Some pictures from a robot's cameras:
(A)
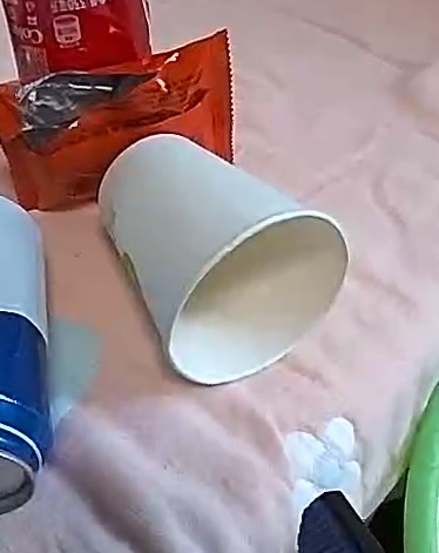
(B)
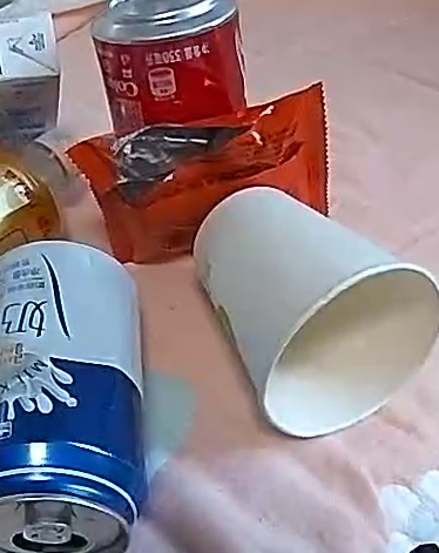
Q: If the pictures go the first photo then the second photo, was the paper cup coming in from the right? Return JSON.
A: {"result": "no"}
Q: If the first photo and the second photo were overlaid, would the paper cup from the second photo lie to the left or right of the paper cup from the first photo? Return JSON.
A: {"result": "right"}
